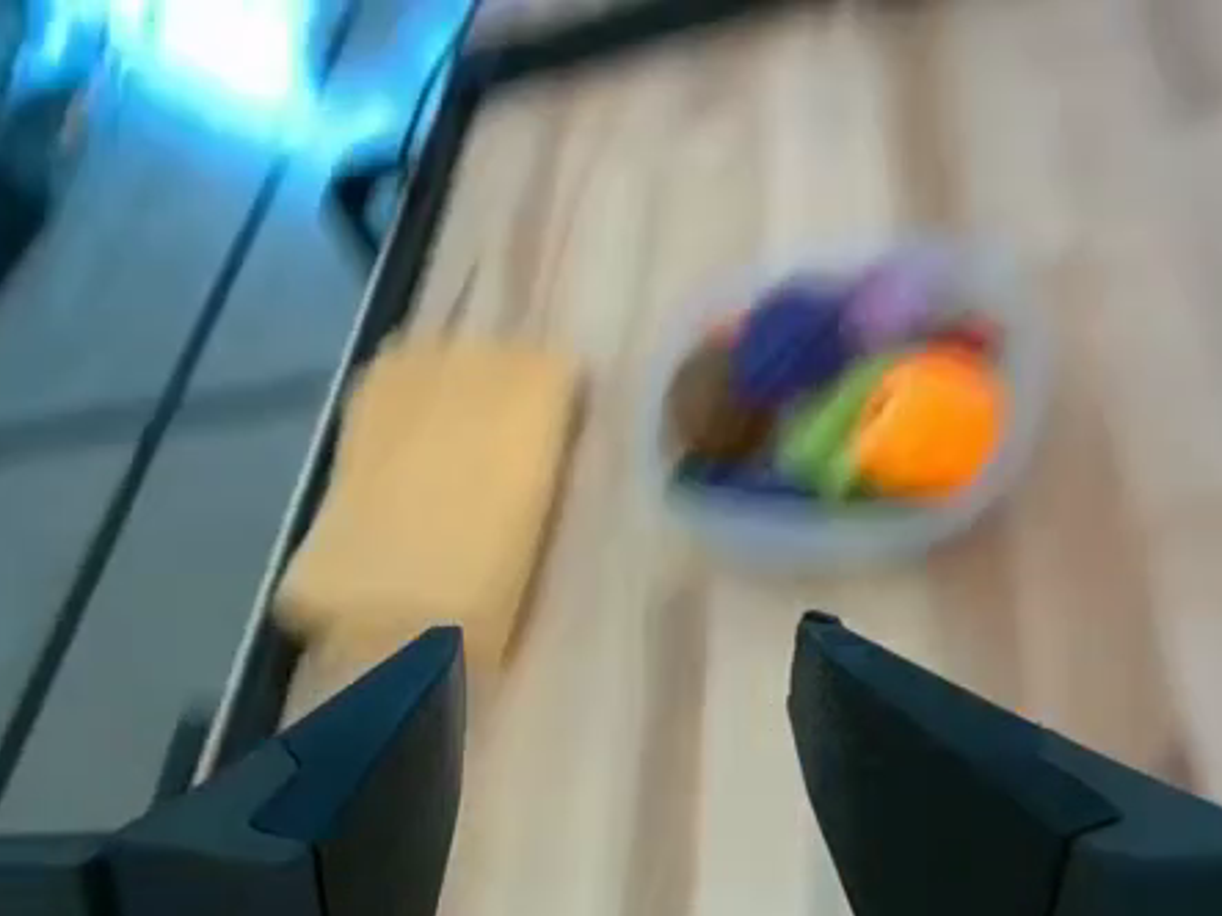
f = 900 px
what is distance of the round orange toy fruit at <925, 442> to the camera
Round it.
13 inches.
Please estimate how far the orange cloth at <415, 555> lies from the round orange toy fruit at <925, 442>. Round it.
10 inches.
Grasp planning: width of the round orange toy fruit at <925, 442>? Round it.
2 inches.
